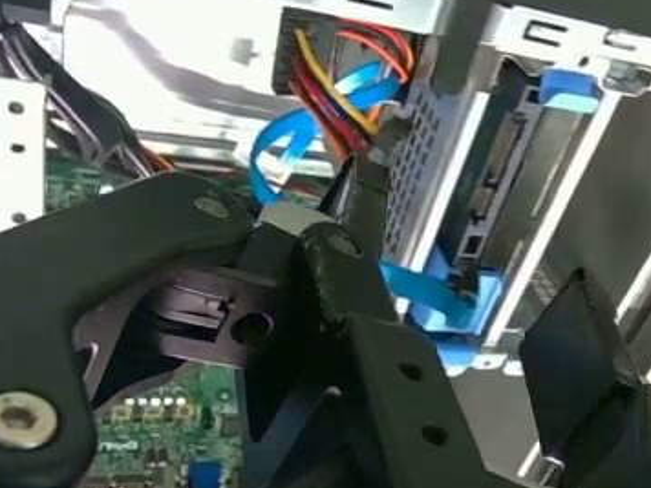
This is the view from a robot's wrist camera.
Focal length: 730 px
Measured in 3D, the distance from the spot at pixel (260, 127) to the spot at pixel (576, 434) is 0.28 metres.
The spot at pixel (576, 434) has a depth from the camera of 0.12 metres.
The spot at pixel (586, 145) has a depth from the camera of 0.23 metres.
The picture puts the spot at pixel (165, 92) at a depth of 0.36 metres.
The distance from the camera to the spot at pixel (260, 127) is 0.38 metres.
